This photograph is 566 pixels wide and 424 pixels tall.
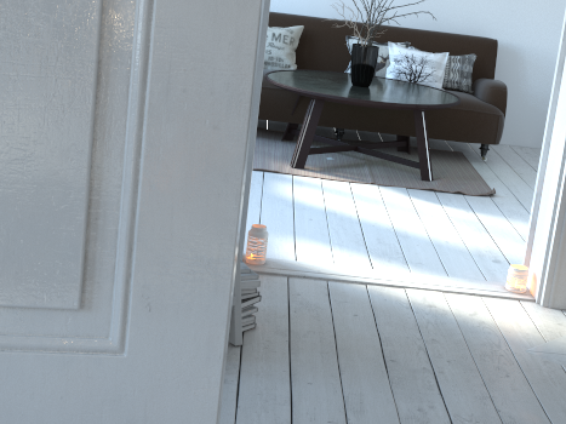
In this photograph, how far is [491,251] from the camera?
17.6 ft

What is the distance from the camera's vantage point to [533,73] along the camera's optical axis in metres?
8.36

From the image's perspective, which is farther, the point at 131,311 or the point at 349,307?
the point at 349,307

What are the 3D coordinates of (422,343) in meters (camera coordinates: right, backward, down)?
(0.52, -4.00, 0.49)

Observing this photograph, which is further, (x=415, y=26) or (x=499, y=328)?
(x=415, y=26)

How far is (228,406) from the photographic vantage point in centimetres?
329

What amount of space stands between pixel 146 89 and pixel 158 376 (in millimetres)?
362

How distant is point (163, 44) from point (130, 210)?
20cm

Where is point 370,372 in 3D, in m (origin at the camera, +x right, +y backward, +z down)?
(0.30, -3.67, 0.55)

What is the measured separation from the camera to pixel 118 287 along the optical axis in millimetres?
1321

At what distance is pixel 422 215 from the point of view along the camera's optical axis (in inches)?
234

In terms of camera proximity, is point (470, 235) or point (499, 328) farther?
point (470, 235)

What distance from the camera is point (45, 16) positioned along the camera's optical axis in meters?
1.22

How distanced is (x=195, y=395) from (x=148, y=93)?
390 millimetres

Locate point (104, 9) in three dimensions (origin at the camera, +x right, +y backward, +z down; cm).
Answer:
(-20, -123, -23)

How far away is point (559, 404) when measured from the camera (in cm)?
358

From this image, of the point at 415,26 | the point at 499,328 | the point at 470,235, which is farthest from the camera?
the point at 415,26

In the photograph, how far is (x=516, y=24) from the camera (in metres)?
8.26

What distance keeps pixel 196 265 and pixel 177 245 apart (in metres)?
0.04

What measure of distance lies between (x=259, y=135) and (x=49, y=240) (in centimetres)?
637

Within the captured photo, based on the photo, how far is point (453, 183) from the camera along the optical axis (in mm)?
6821

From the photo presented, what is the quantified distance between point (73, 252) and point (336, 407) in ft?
7.17

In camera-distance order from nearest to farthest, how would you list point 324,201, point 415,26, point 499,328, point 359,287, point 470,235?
1. point 499,328
2. point 359,287
3. point 470,235
4. point 324,201
5. point 415,26
